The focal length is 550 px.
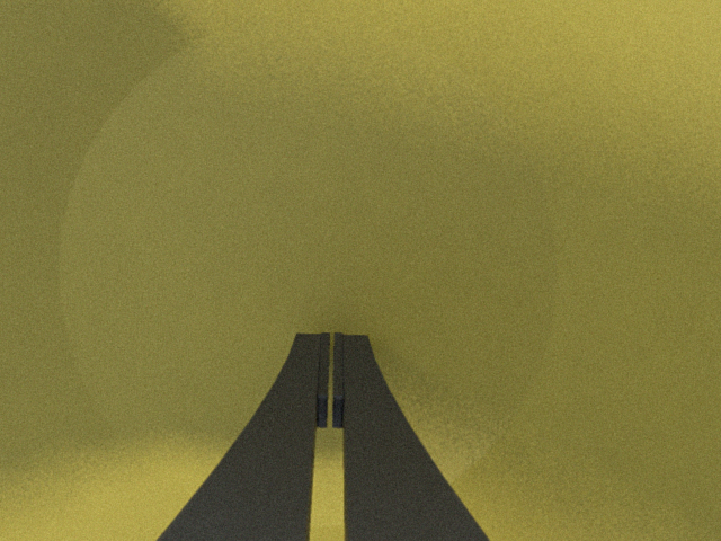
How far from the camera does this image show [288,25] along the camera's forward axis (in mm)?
150

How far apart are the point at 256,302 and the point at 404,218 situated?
48mm

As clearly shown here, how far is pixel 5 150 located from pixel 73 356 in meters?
0.064

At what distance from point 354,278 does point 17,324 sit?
0.337 ft

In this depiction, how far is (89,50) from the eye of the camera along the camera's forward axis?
0.500 ft

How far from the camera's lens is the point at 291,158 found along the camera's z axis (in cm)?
15.1

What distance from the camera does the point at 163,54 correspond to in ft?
0.506

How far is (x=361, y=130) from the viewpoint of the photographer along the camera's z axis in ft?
0.488

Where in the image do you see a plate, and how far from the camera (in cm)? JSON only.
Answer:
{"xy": [345, 192], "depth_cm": 15.0}

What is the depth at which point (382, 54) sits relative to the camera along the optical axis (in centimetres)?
14.8

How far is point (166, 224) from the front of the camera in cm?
15.6

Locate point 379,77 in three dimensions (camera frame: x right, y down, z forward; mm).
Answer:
(5, -52, 148)

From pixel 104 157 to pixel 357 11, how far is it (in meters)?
0.084

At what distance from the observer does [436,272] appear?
148 millimetres

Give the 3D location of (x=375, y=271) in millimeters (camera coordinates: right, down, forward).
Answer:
(4, 0, 149)
